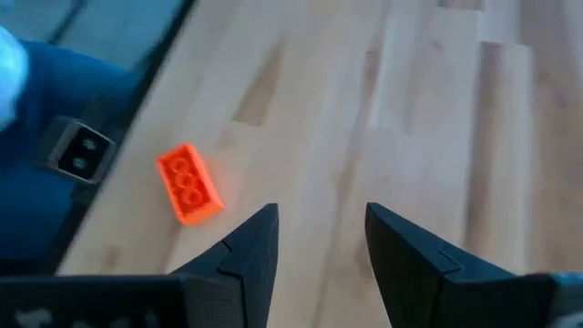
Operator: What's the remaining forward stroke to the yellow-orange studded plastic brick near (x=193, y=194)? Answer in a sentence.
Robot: For the fingertips to be even with the yellow-orange studded plastic brick near (x=193, y=194), the arm must advance 0.12 m.
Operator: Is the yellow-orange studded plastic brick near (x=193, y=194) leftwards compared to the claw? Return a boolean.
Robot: True
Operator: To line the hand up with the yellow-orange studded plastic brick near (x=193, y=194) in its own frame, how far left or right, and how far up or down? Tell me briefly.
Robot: Move the gripper 0.10 m left and 0.05 m down.
